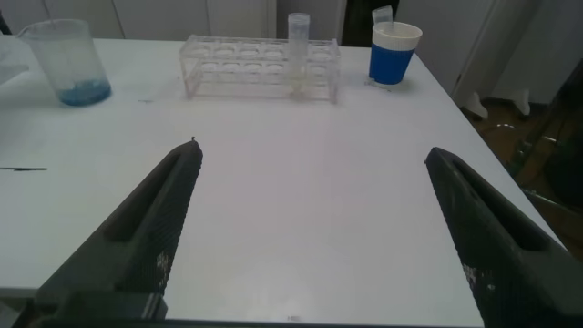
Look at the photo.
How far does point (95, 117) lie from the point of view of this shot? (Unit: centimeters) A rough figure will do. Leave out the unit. 43
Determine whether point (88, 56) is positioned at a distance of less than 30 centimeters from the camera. No
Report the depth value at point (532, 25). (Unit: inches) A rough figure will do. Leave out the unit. 62
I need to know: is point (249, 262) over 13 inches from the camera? No
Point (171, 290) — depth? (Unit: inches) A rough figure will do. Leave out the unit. 10
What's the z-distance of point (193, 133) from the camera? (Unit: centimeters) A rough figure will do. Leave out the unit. 40
